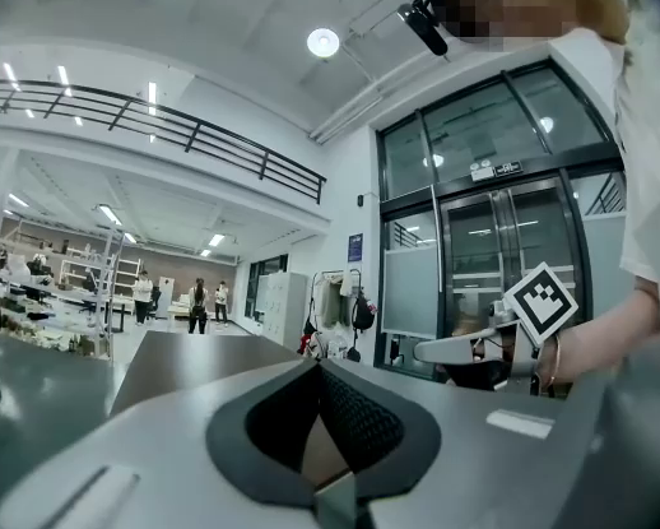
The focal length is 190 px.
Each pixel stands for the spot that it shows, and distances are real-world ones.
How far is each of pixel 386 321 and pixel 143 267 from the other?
7772mm

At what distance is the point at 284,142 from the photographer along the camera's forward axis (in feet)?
11.765

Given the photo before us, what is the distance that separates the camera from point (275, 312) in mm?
3778

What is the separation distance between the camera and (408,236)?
289.5 cm

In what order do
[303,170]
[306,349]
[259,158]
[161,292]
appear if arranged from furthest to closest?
[161,292] → [303,170] → [259,158] → [306,349]

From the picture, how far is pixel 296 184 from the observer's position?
145.63 inches

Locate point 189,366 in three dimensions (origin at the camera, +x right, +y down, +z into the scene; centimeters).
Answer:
(-57.6, 42.2, 62.1)

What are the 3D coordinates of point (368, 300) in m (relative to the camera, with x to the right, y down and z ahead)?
(0.516, 0.472, 2.502)

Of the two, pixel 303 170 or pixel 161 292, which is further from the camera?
pixel 161 292

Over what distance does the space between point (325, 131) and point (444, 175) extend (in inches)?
112.90

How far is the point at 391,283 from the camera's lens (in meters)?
2.919

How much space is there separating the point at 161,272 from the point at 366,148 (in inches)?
294.14

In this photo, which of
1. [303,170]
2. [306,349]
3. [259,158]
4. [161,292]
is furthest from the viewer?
[161,292]

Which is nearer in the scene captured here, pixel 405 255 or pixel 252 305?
pixel 405 255

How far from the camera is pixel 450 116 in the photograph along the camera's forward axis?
2573 millimetres

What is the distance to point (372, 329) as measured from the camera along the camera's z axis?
278.3 cm

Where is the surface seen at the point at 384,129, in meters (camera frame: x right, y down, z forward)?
(1.181, -2.883, 3.579)

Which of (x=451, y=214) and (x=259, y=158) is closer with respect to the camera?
(x=451, y=214)

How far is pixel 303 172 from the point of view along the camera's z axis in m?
3.837

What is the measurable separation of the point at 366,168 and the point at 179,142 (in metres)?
3.127

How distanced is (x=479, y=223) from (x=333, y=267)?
2350 mm

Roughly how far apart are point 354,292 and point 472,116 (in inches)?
136.29

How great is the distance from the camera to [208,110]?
8.240ft
